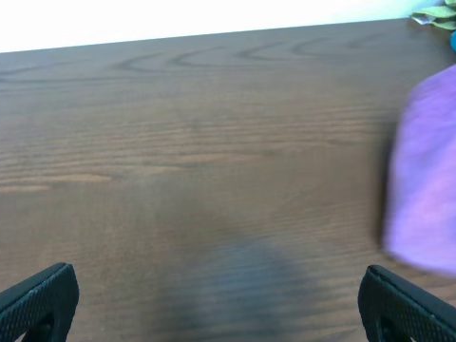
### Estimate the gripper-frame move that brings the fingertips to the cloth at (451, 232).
Right by 194 millimetres, down by 83 millimetres, forward by 133 millimetres.

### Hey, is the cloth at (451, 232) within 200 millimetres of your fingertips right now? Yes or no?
No.

